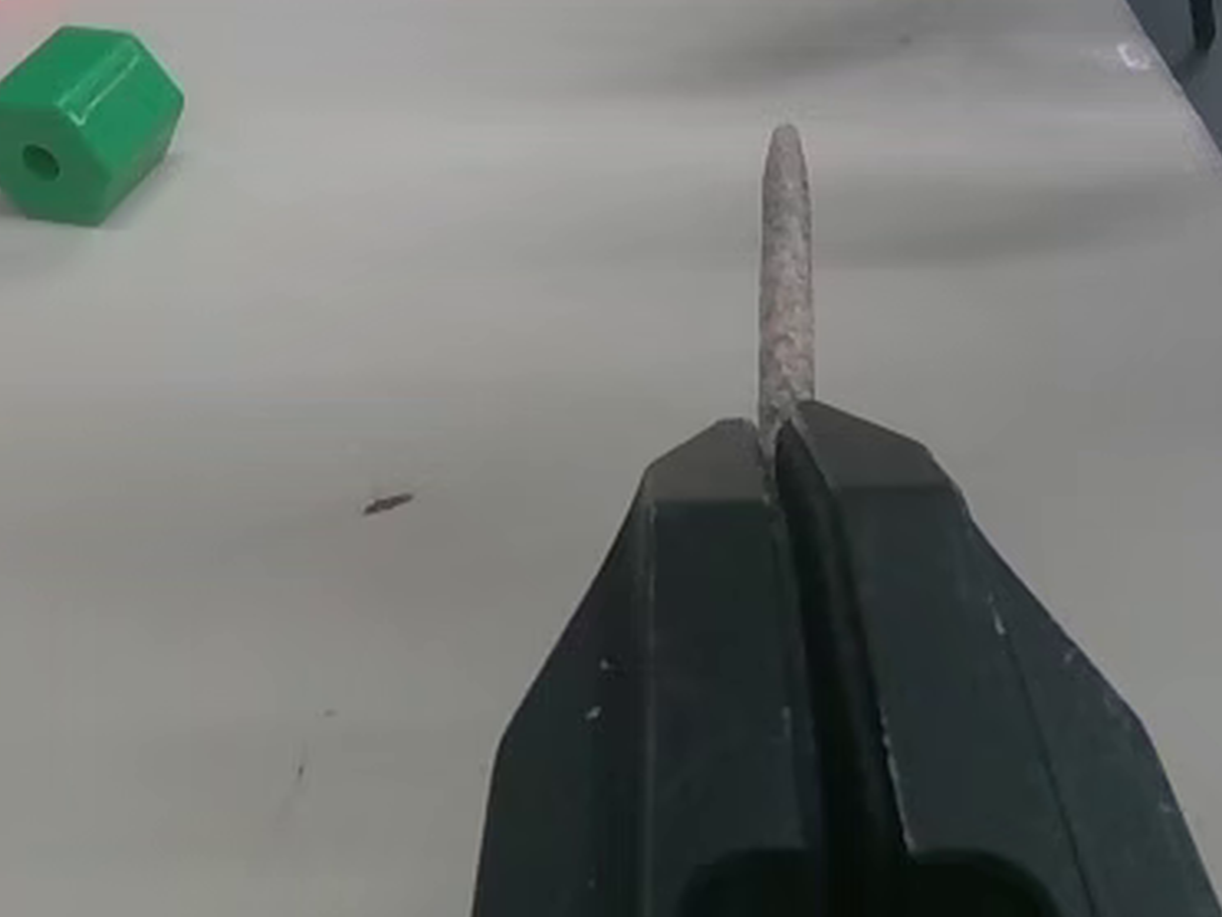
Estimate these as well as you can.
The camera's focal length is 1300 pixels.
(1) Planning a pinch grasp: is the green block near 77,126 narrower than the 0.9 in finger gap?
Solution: no
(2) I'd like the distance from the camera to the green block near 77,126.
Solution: 24.6 cm
